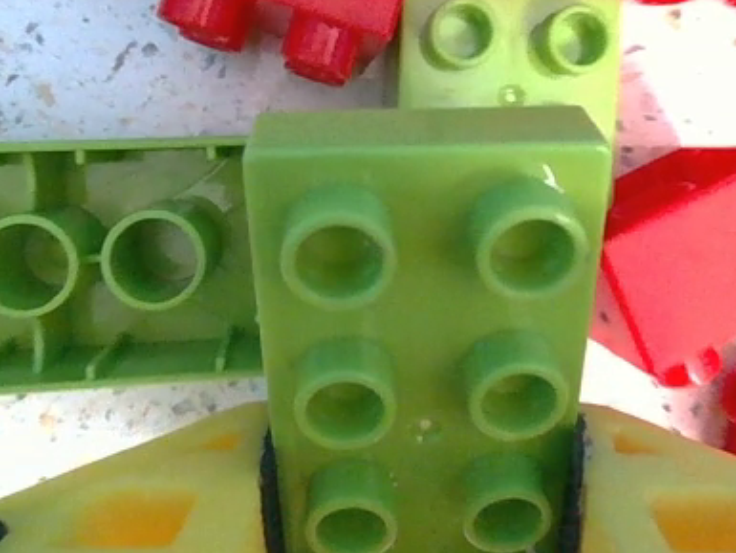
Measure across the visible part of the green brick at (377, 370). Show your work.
True size ≈ 3.2 cm
Opposite edges: (264, 370), (582, 370)
Size in the image = 582 - 264 = 318 px
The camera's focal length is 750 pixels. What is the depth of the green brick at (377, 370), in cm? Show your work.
Distance from the camera = focal length * true size / size in the image = 750 * 3.2 / 318 = 7.5 cm
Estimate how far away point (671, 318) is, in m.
0.095
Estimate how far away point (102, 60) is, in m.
0.114
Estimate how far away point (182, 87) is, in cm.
11.6
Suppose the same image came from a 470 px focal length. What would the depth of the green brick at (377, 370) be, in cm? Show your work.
Distance from the camera = focal length * true size / size in the image = 470 * 3.2 / 318 = 4.7 cm
